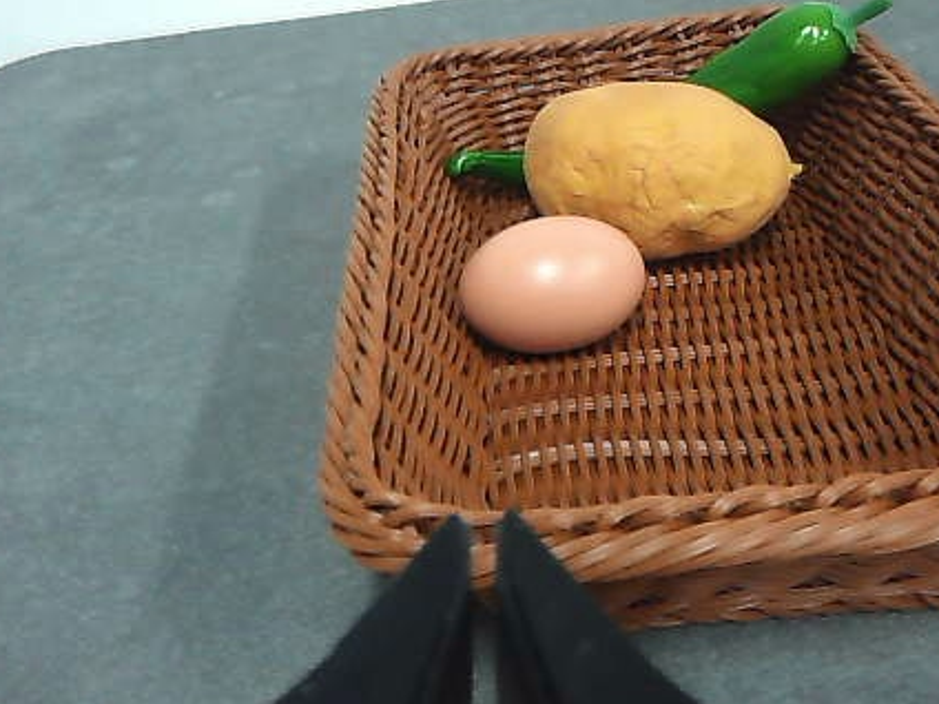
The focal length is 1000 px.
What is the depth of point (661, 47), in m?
0.431
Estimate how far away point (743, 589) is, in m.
0.228
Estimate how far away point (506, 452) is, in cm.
29.3
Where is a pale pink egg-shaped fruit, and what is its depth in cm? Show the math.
Position in the image: (548, 284)
Endpoints: (464, 305), (642, 261)
Span in pixels = √((642 - 464)² + (305 - 261)²) = 183 px
Real span ≈ 5.8 cm
Distance from the camera = focal length · real span / span in pixels = 1000 · 5.8 / 183 = 31.7 cm
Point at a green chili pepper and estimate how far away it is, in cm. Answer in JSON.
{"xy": [805, 40], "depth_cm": 37.5}
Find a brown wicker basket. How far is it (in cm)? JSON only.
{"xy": [882, 401], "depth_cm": 29.5}
